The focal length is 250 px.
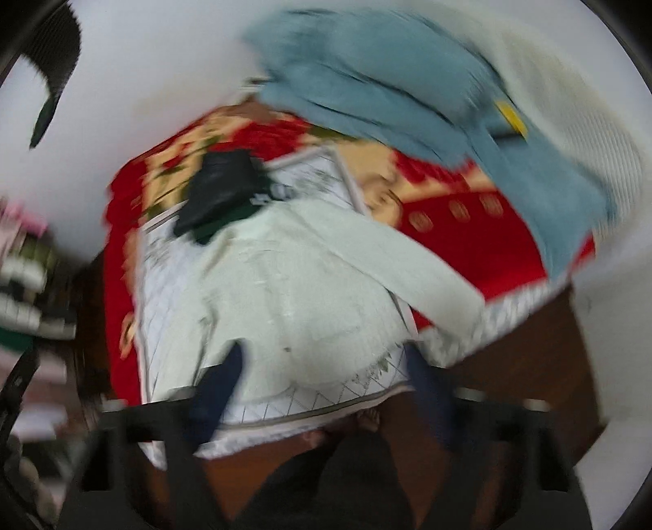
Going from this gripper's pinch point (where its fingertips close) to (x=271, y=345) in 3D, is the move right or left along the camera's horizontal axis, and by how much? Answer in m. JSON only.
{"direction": "left", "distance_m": 0.136}

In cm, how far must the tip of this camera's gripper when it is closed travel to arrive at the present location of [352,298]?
47.9

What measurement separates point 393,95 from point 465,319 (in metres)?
0.675

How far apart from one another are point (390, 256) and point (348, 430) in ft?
2.415

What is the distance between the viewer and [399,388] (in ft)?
1.781

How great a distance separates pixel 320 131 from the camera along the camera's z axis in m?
0.812

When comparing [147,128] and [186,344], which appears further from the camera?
[147,128]

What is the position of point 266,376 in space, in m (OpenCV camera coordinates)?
(-0.145, 0.245, 0.568)

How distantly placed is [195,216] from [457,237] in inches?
29.55

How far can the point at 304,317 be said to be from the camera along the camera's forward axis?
606 mm

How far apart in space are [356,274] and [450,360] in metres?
0.336

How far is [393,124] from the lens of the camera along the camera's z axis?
0.644 m

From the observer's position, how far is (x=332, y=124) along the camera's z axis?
76.3cm

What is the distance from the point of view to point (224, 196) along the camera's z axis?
63.5cm

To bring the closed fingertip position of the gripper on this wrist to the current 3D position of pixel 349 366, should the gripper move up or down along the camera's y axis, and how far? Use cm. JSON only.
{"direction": "down", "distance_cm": 17.2}

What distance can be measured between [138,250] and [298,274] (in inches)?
26.85

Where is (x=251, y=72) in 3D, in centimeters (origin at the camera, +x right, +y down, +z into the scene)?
(-36.8, -101.4, 90.1)

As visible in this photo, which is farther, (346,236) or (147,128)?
(147,128)

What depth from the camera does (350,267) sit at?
62.9cm

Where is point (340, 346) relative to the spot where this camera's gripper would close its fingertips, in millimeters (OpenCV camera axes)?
(33, 129, 442)

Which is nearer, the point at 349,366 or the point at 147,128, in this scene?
the point at 349,366

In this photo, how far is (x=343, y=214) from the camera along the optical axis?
2.193 feet

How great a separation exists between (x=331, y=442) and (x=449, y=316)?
703 mm

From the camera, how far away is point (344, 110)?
2.284ft

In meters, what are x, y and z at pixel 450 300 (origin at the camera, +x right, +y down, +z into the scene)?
(0.307, 0.060, 0.560)
